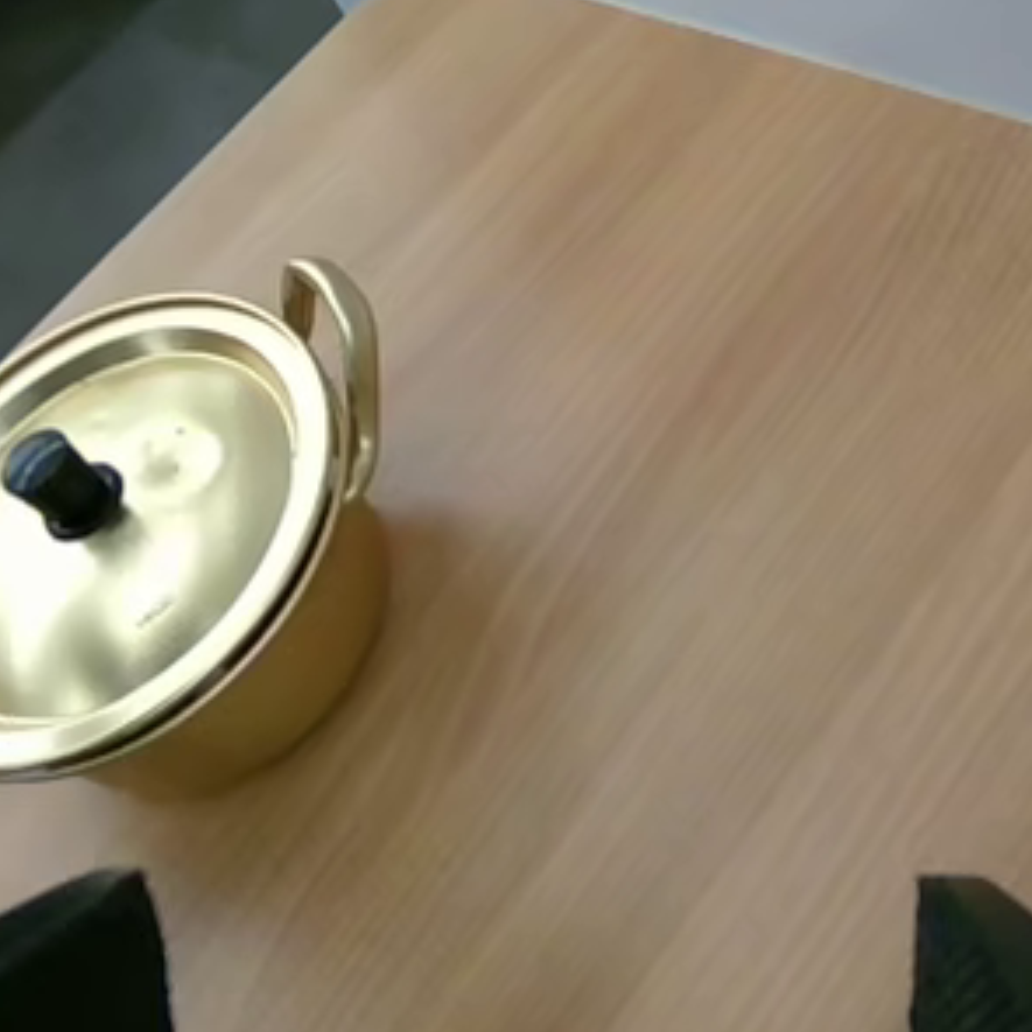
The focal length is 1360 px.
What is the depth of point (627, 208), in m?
0.526
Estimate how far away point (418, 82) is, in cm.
60.8
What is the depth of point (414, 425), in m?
0.501
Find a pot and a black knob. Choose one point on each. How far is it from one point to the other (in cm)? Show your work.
Pot: at (166, 599), depth ≈ 39.3 cm
Black knob: at (71, 491), depth ≈ 39.9 cm
Gap in the image plane ≈ 4.4 cm
Depth gap = 39.9 - 39.3 = 0.6 cm
Straight-line distance = √(gap in the image plane² + depth gap²) = √(4.4² + 0.6²) = 4.4 cm
